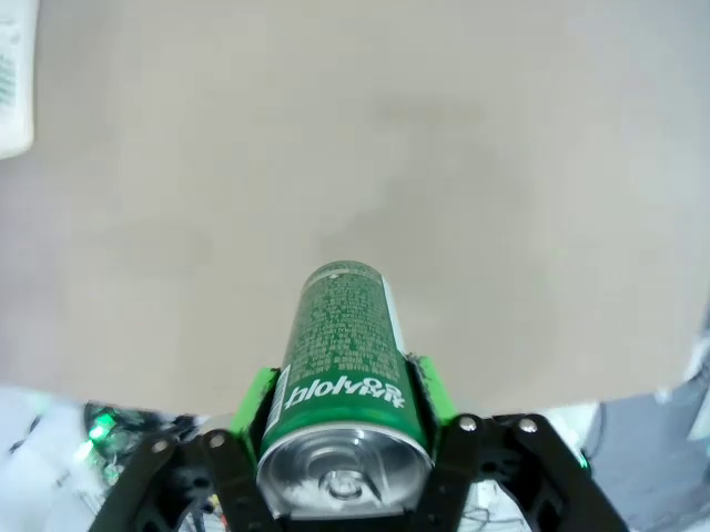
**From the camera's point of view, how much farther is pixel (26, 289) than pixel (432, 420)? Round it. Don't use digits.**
twenty-seven centimetres

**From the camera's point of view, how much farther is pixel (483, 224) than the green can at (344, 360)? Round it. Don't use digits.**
twenty-three centimetres

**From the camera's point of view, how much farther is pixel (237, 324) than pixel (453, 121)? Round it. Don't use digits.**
six centimetres

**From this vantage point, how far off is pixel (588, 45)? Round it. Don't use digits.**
twenty-nine centimetres

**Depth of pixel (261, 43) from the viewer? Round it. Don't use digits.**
thirty centimetres

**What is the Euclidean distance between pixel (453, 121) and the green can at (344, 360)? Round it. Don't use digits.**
twenty-seven centimetres

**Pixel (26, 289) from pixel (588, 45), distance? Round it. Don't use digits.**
sixty-eight centimetres

